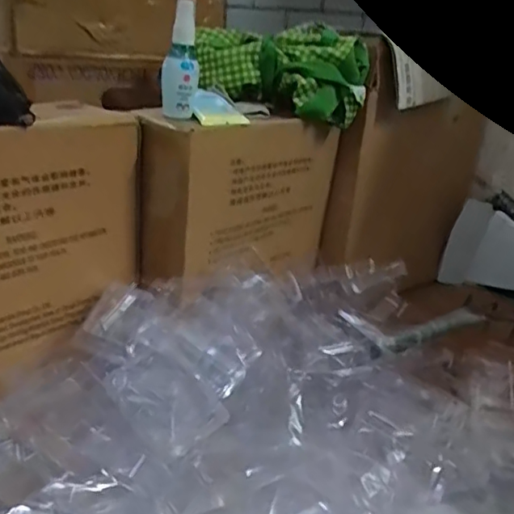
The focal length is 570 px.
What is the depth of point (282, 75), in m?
0.657
